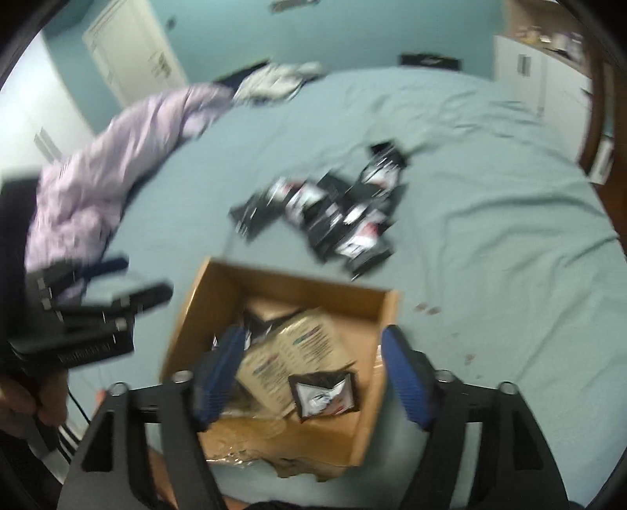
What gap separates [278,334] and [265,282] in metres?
0.049

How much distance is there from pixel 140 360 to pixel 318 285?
0.261m

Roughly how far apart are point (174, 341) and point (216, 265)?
0.268 ft

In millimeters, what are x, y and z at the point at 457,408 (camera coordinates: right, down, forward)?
(42, 41, 53)

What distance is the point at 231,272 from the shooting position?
0.222 meters

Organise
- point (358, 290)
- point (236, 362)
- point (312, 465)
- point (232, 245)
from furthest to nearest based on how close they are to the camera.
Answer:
point (232, 245) → point (358, 290) → point (312, 465) → point (236, 362)

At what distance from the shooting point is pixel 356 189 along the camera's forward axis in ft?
0.911

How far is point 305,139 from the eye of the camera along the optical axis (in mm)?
437

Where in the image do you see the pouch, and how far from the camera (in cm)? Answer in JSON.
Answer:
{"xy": [298, 352], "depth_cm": 19.5}

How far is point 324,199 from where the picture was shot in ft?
0.936

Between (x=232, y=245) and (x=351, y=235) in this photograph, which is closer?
(x=351, y=235)

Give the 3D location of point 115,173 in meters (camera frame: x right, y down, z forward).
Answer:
(-0.575, -0.270, 0.496)

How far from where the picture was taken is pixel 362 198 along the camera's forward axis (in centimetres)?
26.7

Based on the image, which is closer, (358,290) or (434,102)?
(358,290)

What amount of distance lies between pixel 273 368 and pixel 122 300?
129 mm

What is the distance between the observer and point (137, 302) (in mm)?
131

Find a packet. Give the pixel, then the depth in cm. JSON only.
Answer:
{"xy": [325, 396], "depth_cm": 17.2}

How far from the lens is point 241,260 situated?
0.970ft

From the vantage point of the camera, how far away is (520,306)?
0.183 meters

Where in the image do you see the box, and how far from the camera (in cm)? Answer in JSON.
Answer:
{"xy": [188, 314], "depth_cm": 19.7}
